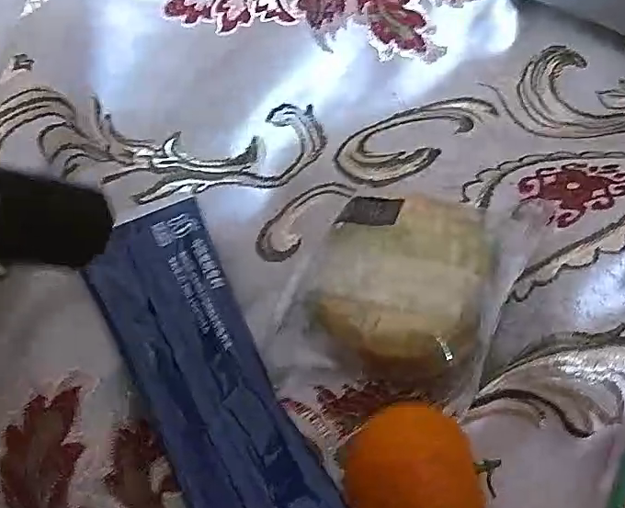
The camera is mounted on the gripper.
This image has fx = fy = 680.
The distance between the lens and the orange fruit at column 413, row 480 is 13.8 cm.
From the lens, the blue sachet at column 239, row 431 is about 16.2 cm away.
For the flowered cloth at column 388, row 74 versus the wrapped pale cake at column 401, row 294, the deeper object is the flowered cloth.
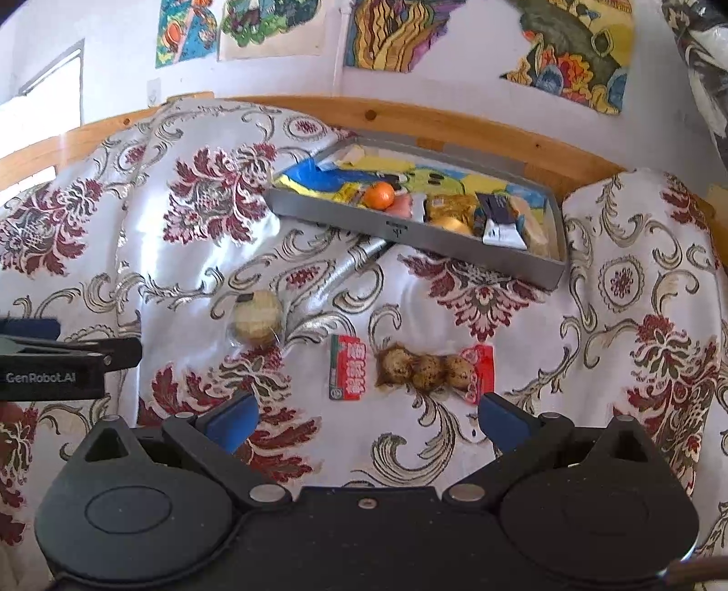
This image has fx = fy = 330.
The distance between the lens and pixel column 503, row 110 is 49.1 cm.
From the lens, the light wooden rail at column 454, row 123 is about 47.8 cm away.
